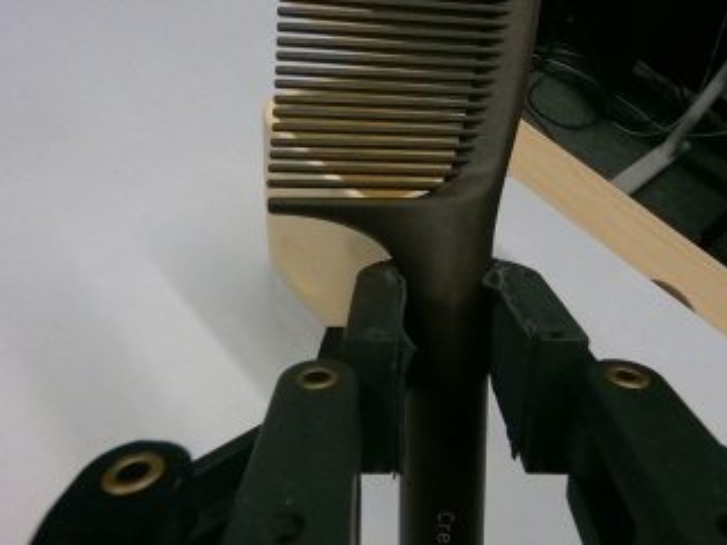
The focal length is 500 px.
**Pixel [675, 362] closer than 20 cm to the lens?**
no

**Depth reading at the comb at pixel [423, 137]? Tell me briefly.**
About 9.7 cm.

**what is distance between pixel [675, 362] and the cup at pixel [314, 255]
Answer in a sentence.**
They're about 22.7 cm apart.

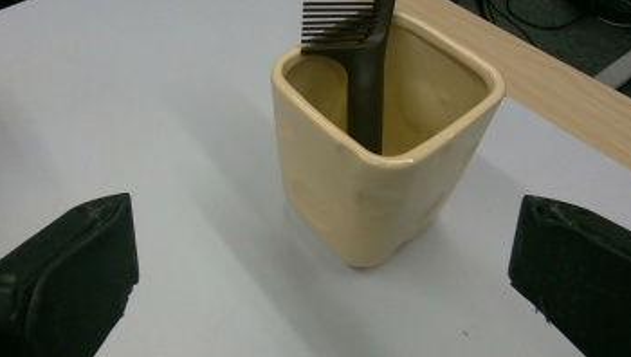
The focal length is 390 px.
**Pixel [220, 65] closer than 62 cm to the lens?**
yes

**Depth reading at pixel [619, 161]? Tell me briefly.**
About 31.1 cm.

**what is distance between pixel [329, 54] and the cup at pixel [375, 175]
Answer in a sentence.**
They're about 7.0 cm apart.

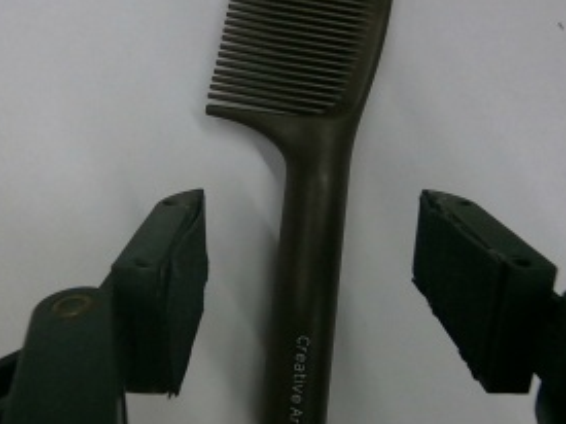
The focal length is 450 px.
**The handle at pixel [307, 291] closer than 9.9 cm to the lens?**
no

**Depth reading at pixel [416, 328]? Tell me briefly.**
About 14.7 cm.

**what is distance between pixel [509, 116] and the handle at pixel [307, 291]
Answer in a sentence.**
They're about 9.5 cm apart.

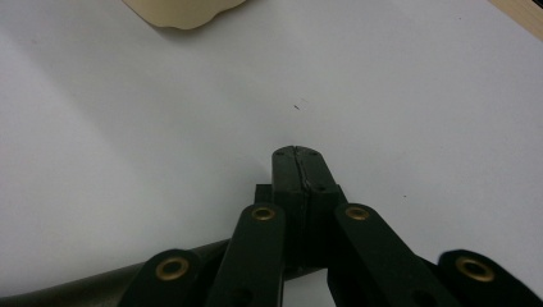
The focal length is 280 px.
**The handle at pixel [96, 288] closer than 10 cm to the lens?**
yes

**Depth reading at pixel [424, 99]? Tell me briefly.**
About 15.1 cm.

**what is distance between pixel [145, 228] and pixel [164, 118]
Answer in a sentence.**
They're about 4.5 cm apart.

